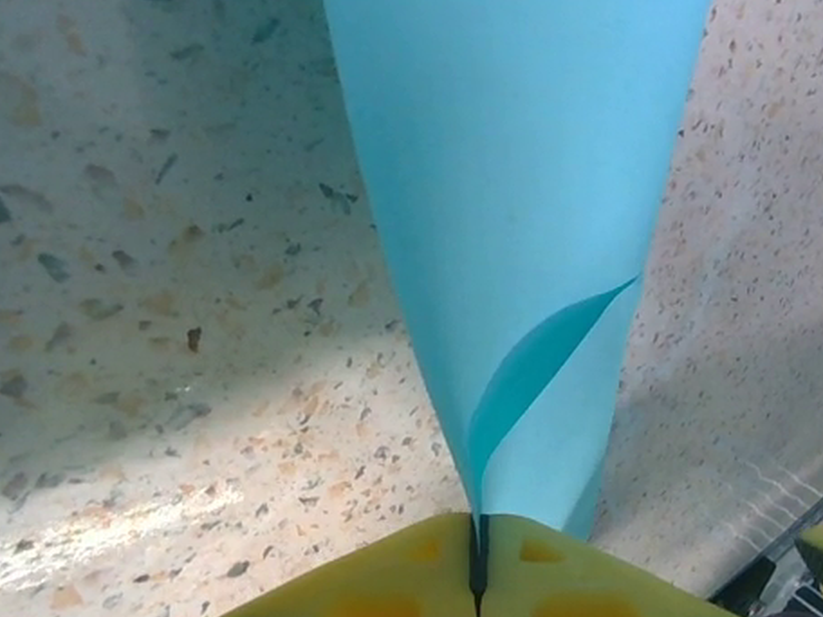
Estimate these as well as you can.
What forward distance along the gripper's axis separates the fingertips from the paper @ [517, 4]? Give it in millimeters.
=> 38
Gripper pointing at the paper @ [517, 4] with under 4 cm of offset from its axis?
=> no
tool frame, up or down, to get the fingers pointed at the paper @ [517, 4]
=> up
